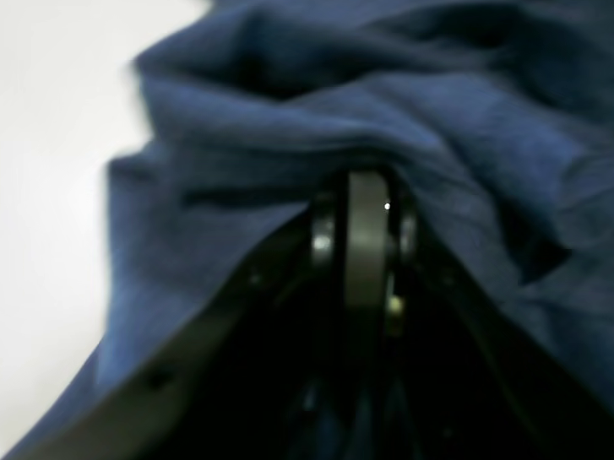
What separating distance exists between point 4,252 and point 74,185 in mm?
29

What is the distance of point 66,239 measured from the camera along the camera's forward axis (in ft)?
0.501

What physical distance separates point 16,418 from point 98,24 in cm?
12.7

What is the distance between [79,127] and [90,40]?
1.19 inches

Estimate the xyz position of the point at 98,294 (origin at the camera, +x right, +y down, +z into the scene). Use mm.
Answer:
(-63, 20, 150)

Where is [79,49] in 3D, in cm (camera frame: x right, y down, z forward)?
(-7.4, -6.0, 16.2)

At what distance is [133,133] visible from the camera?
15.8 centimetres

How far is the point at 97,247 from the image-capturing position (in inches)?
6.00

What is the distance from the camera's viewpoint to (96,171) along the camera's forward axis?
156mm

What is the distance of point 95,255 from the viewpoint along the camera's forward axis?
5.99 inches

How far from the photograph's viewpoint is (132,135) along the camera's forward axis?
0.157 meters

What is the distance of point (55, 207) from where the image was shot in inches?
6.07

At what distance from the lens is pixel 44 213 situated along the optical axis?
0.154m

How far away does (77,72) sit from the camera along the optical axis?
161 mm

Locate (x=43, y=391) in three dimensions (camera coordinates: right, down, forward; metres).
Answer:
(-0.077, 0.048, 0.146)

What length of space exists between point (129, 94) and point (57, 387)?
9.4cm

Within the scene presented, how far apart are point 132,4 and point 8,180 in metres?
0.070
